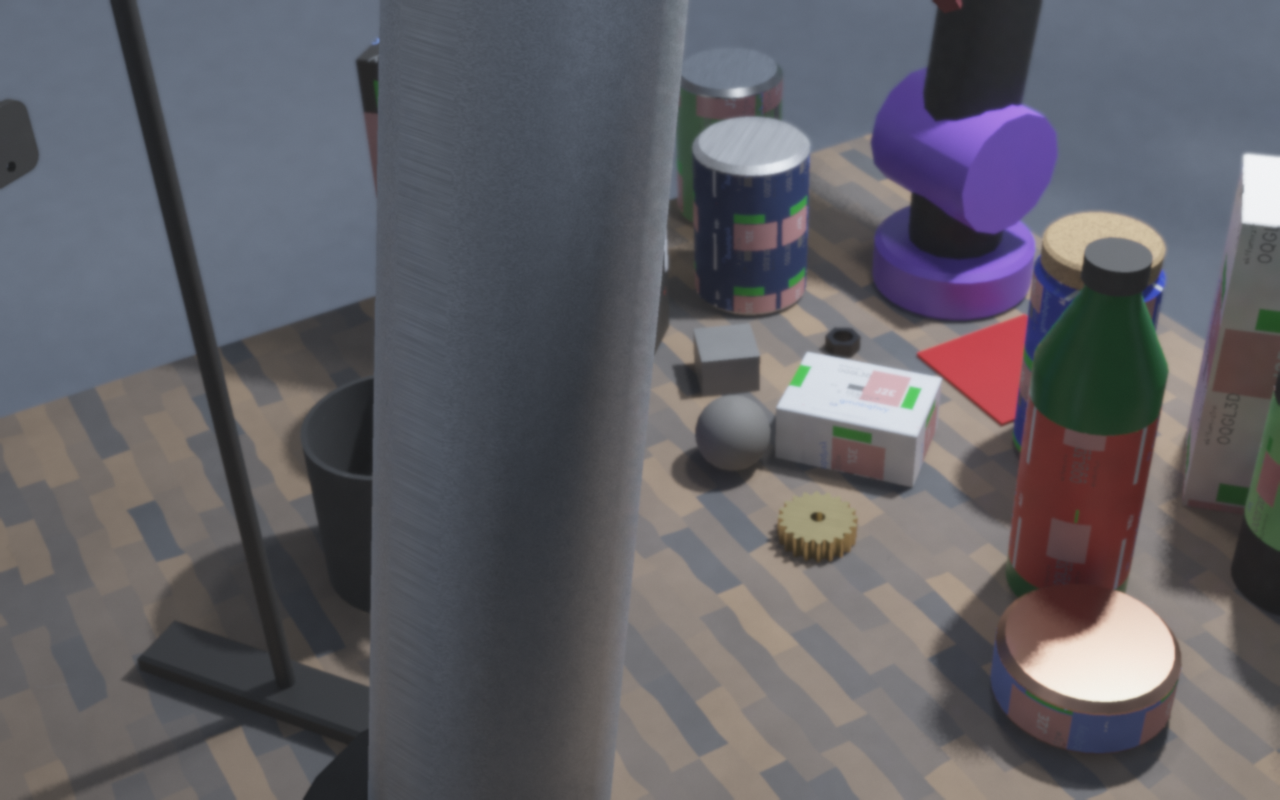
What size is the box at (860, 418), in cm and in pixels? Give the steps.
Actual size ≈ 8.9 cm
Endpoints: (780, 401), (934, 434)
Size in the image = √((934 − 780)² + (434 − 401)²) = 157 px
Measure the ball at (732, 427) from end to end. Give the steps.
Actual size ≈ 4.2 cm
Endpoints: (732, 395), (732, 470)
Size in the image = 470 − 395 = 75 px
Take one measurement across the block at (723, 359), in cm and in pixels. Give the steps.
Actual size ≈ 3.9 cm
Endpoints: (694, 363), (759, 356)
Size in the image = √((759 − 694)² + (363 − 356)²) = 65 px
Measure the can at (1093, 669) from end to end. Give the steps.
Actual size ≈ 8.3 cm
Endpoints: (994, 647), (1176, 689)
Size in the image = √((1176 − 994)² + (689 − 647)²) = 187 px
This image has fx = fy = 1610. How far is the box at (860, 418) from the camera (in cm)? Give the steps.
Depth = focal length × actual size / size in the image = 1610 × 8.9 / 157 = 91.3 cm
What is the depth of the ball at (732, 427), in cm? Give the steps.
Depth = focal length × actual size / size in the image = 1610 × 4.2 / 75 = 90.2 cm
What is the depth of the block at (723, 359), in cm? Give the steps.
Depth = focal length × actual size / size in the image = 1610 × 3.9 / 65 = 96.6 cm
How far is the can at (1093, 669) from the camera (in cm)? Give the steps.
Depth = focal length × actual size / size in the image = 1610 × 8.3 / 187 = 71.5 cm
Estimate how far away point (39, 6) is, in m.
3.910
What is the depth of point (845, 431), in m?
0.898
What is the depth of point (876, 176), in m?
1.193
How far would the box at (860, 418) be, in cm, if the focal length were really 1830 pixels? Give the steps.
Depth = focal length × actual size / size in the image = 1830 × 8.9 / 157 = 103.7 cm
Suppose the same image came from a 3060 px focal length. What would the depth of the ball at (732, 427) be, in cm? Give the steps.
Depth = focal length × actual size / size in the image = 3060 × 4.2 / 75 = 171.4 cm
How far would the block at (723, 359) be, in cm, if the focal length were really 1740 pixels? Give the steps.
Depth = focal length × actual size / size in the image = 1740 × 3.9 / 65 = 104.4 cm
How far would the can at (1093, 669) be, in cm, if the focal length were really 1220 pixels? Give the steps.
Depth = focal length × actual size / size in the image = 1220 × 8.3 / 187 = 54.1 cm
